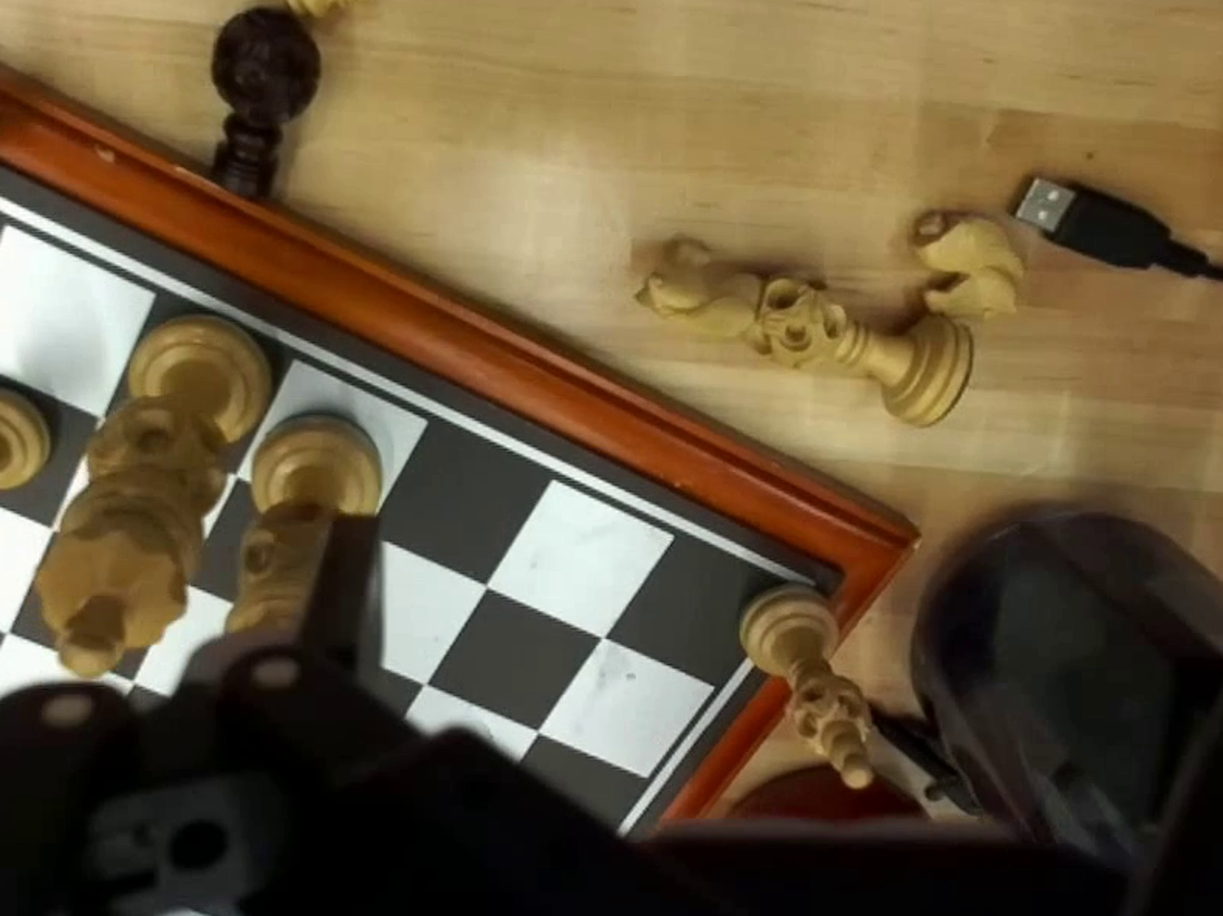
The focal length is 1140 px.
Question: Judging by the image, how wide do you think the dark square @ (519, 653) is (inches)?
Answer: That'd be about 1.4 inches.

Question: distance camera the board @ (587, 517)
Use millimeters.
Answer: Looks like 322 millimeters.

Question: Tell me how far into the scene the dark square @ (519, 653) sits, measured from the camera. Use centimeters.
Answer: Depth: 34.0 centimeters.

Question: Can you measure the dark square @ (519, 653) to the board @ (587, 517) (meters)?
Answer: I get 0.050 meters.

